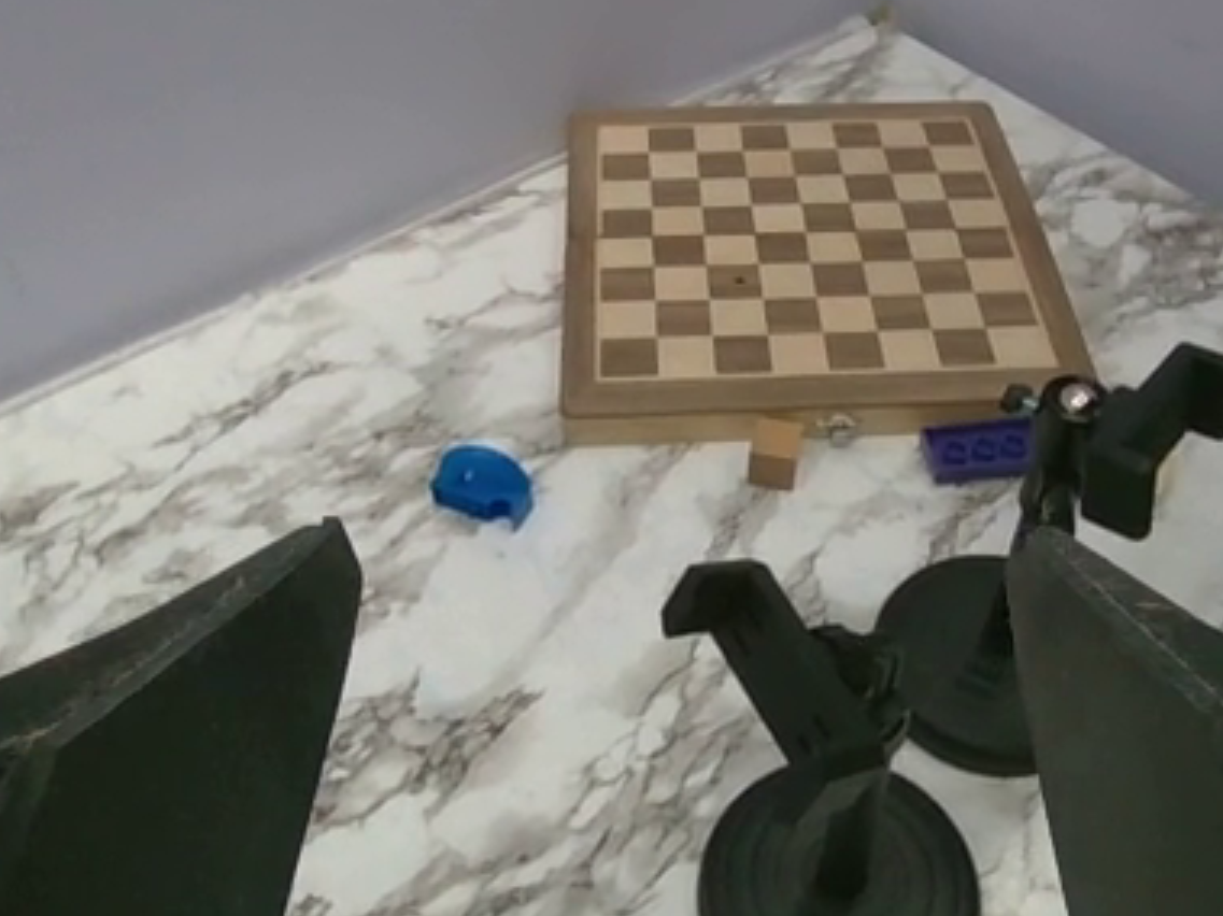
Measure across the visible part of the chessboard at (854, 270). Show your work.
Actual span ~ 28.6 cm
Edge pixels: (566, 276), (1054, 267)
Span in pixels = sqrt((1054 - 566)**2 + (276 - 267)**2) = 488 px
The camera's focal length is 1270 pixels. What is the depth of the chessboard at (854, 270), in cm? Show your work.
Distance from the camera = focal length * actual span / span in pixels = 1270 * 28.6 / 488 = 74.4 cm
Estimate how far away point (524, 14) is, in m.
0.786
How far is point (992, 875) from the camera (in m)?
0.514
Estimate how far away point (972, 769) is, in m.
0.545
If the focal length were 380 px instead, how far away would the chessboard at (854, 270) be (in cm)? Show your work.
Distance from the camera = focal length * actual span / span in pixels = 380 * 28.6 / 488 = 22.3 cm
